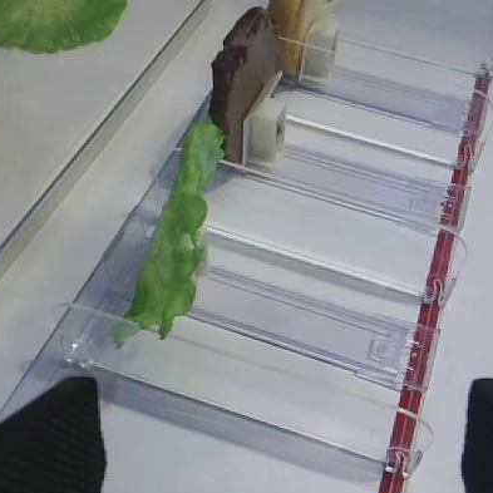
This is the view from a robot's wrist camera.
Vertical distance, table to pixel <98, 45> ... 0.0 centimetres
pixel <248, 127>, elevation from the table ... 3.9 centimetres
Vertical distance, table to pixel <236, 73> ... 8.3 centimetres
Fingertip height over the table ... 16.8 centimetres
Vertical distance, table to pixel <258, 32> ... 8.9 centimetres
